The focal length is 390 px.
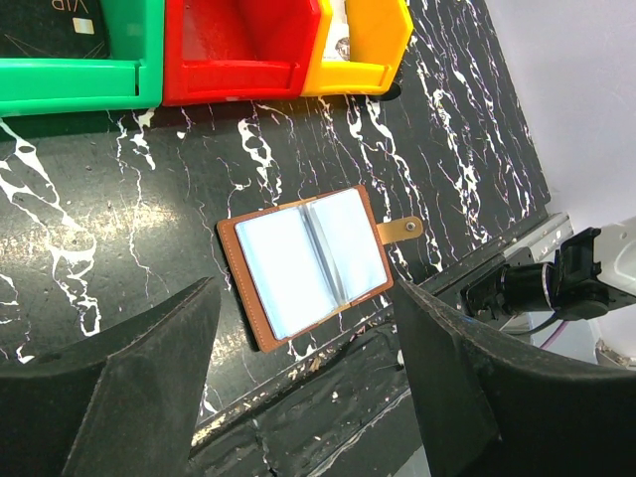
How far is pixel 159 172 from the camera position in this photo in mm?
273

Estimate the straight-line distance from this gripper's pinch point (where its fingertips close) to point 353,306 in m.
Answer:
0.22

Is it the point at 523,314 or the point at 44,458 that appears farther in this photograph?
the point at 523,314

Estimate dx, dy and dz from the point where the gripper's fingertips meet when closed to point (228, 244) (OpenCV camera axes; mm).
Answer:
(-59, -16, 140)

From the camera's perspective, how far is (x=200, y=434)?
26.0 cm

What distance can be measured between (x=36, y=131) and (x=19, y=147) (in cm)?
1.4

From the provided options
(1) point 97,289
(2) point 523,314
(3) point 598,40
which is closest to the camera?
(1) point 97,289

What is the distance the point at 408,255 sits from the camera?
42.1 cm

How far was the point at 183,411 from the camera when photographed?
0.11 meters

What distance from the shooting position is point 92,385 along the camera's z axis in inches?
2.46

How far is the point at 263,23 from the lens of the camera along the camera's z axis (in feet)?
1.05

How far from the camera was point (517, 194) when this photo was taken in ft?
2.00

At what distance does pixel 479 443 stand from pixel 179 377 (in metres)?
0.07

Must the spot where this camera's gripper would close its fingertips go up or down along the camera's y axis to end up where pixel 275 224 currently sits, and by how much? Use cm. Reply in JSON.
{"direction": "up", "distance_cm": 3.2}

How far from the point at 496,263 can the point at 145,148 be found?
0.46m

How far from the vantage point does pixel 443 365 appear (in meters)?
0.10

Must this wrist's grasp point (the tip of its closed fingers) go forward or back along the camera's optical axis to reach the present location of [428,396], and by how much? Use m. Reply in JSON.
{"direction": "back", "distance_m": 0.044}

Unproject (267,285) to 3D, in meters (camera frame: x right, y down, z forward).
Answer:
(-0.033, 0.034, 0.299)

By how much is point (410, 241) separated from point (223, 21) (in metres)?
0.28

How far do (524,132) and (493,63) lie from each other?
0.13 meters

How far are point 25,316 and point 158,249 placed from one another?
83 millimetres

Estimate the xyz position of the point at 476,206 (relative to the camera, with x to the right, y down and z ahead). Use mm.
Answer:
(224, -48, 525)

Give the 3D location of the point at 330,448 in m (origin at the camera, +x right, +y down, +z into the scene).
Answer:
(0.016, 0.171, 0.319)

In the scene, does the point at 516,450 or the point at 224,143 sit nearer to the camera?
the point at 516,450

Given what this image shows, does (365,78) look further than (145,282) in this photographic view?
Yes

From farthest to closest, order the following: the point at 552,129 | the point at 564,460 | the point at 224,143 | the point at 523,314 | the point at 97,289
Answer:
the point at 552,129 → the point at 523,314 → the point at 224,143 → the point at 97,289 → the point at 564,460

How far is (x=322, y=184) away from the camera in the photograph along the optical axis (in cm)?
36.4
